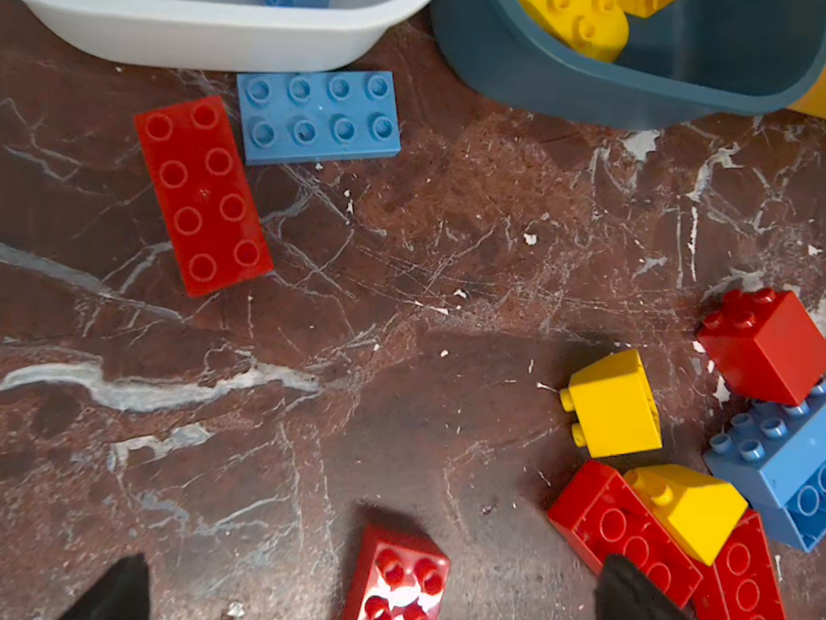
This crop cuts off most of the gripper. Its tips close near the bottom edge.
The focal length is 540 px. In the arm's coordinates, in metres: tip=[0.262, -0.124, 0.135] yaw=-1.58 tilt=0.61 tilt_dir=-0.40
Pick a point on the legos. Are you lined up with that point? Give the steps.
Legos: pixel (203, 195)
Where the gripper would land if it went straight down: (282, 447)
Gap right in the image ≈ -0.031 m
Gap up in the image ≈ 0.089 m
Image right, in the arm's axes = (cos(yaw), sin(yaw)) = (cos(-1.58), sin(-1.58)) = (-0.009, -1.000)
Image up, in the arm's axes = (-sin(yaw), cos(yaw)) = (1.000, -0.009)
Move = gap right × image right + gap up × image up = -0.031 × (-0.009, -1.000) + 0.089 × (1.000, -0.009) = (0.089, 0.030) m
Goal = tip + move = (0.262, -0.124) + (0.089, 0.030) = (0.351, -0.094) m
Distance to move = √(0.089² + 0.030²) = 0.094 m
Lined up (within 0.02 m)? 0.094 ≥ 0.02, so no
